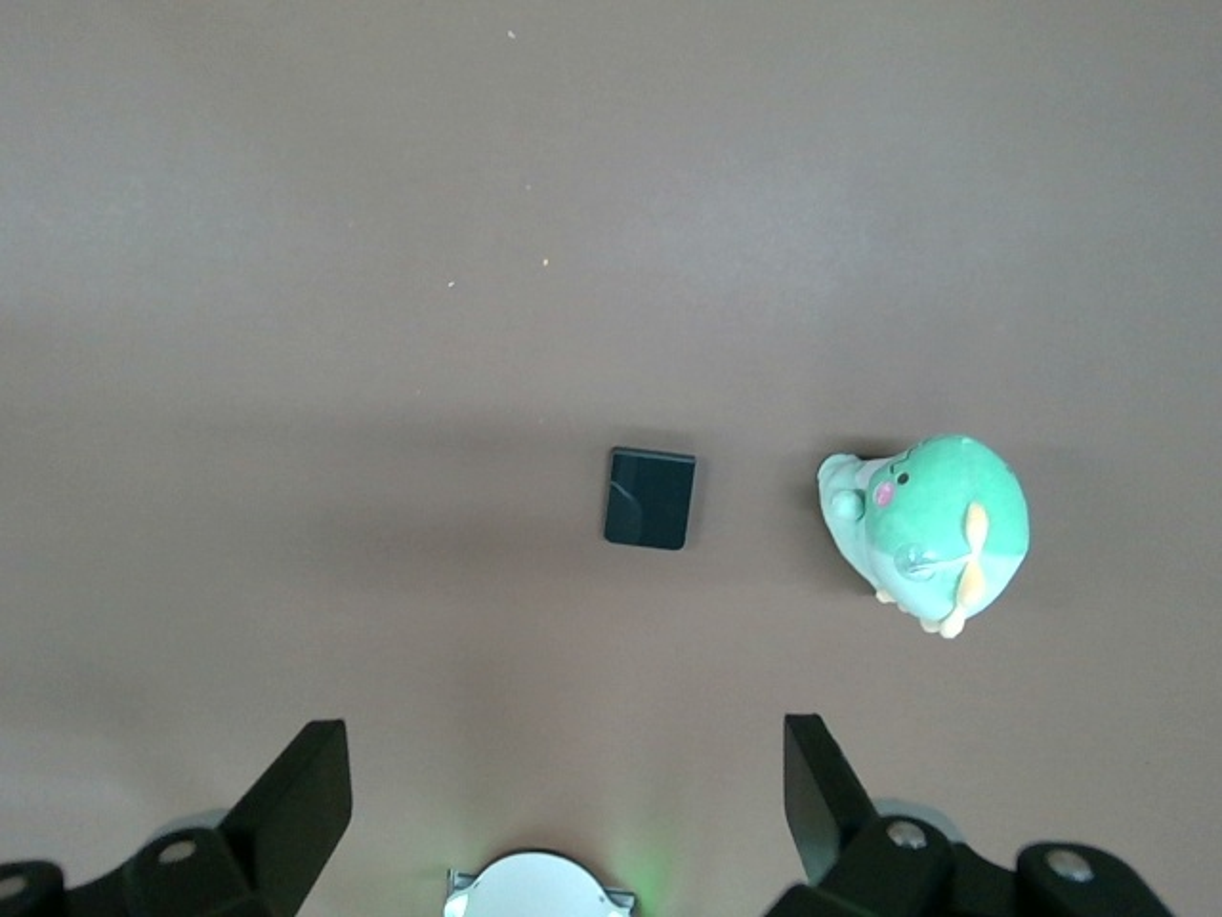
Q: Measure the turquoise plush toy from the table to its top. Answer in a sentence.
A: It's 182 millimetres tall.
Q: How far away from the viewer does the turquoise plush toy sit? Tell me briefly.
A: About 464 millimetres.
